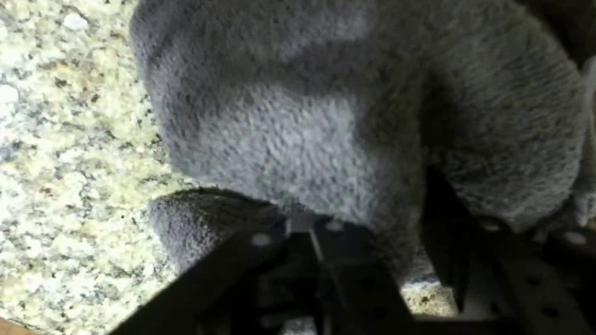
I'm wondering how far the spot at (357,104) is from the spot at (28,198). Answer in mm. 245
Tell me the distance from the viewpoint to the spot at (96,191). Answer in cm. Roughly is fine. 31
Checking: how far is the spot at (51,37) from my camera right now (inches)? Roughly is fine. 11
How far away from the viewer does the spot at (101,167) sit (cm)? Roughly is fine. 31
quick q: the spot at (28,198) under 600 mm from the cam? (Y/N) Y
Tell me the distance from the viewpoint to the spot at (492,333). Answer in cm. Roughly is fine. 9
